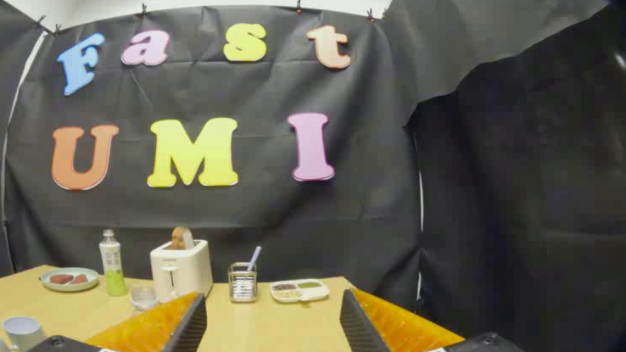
Operator: Is the separation between point <235, 182> and the camera under 200 cm? (yes/no)
Robot: yes
Operator: Is the separation between point <332, 238> and the camera under 50 cm? (yes/no)
Robot: no
Operator: Is the separation between point <308, 31> and the camera under 60 cm? (yes/no)
Robot: no
Operator: Is the separation between point <108, 222> and the camera under 44 cm? (yes/no)
Robot: no
Operator: Is the separation between point <304, 85> and the camera under 50 cm? (yes/no)
Robot: no
